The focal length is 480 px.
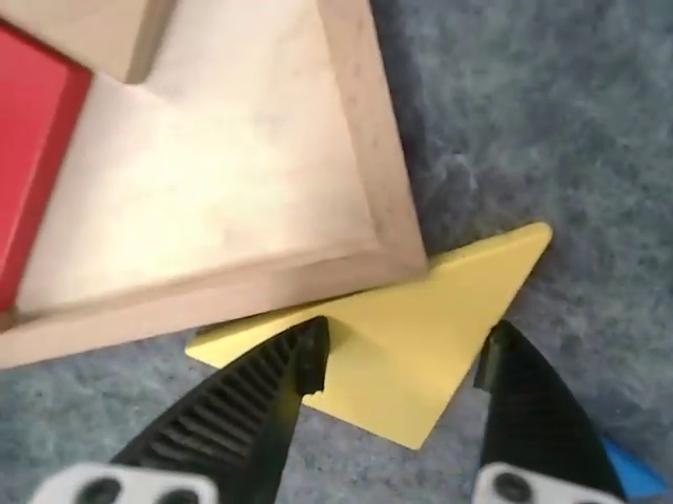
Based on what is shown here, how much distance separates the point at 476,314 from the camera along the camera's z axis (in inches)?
4.63

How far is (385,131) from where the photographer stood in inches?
3.96

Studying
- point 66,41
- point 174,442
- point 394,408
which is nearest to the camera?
point 174,442

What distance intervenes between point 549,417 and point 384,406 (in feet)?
0.169

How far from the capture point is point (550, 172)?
0.111 meters

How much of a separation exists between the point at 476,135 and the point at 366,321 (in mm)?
52

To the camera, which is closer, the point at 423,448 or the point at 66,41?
the point at 66,41

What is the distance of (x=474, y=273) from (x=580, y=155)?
3.6 centimetres

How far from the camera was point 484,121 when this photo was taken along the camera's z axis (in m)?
0.108

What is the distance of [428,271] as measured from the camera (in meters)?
0.114

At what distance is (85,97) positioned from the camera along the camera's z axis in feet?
0.366

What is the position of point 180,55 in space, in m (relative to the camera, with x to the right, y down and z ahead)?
(-0.033, -0.042, 0.106)

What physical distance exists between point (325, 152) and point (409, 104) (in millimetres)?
22

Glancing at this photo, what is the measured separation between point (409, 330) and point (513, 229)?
36 millimetres

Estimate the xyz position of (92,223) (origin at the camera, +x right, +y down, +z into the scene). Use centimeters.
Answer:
(-6.1, -0.6, 12.3)

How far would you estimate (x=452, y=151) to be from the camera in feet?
0.362

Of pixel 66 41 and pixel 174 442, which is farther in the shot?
pixel 66 41

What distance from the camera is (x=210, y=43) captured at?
0.104 metres

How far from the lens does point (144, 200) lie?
0.119 meters

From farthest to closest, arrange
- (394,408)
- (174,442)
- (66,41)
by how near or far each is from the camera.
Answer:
(394,408)
(66,41)
(174,442)

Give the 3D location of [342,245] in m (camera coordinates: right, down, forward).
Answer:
(0.003, 0.000, 0.116)

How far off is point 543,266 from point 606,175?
25 millimetres

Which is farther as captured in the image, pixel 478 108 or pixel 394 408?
pixel 394 408
